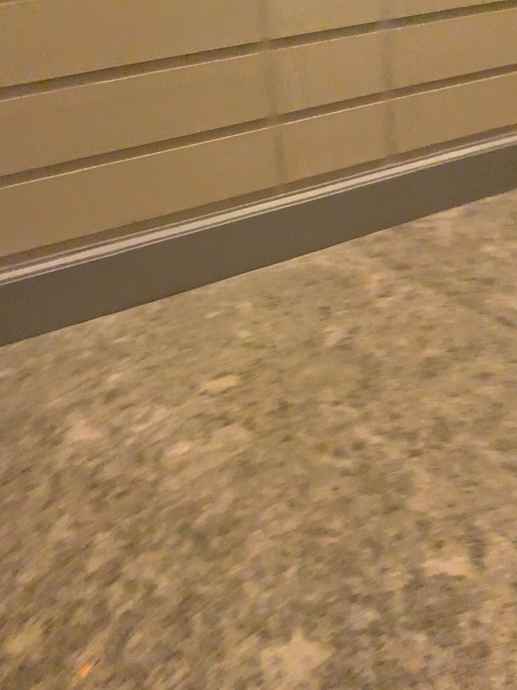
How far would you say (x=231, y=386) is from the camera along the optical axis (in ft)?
6.33

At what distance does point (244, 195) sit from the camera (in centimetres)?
271

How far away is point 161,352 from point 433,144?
71.6 inches

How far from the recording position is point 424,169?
300 centimetres

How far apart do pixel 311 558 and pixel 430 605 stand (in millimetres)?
263

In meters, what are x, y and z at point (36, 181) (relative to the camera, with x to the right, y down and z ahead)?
(-0.87, -0.65, 2.32)

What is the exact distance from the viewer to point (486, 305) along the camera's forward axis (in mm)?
2152

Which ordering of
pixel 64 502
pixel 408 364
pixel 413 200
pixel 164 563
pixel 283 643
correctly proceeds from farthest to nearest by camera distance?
pixel 413 200, pixel 408 364, pixel 64 502, pixel 164 563, pixel 283 643

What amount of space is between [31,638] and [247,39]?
2.27 meters

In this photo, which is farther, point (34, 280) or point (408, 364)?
point (34, 280)

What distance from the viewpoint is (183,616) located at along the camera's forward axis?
1.20 m

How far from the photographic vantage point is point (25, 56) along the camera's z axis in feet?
7.02

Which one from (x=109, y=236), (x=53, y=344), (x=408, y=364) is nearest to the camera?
(x=408, y=364)

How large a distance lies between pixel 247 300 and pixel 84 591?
1.44m

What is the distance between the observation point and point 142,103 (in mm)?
2368

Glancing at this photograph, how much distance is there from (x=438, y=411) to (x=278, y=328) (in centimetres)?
76

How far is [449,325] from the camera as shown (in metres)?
2.06

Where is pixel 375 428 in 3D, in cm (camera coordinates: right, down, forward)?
(33, 23, 164)

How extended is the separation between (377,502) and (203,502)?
43 centimetres

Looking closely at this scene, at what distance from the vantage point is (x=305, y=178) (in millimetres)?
2804

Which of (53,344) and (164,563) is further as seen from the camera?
(53,344)

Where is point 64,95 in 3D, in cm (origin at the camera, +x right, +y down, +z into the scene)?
(-74, -95, 224)

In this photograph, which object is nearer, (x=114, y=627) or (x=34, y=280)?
(x=114, y=627)
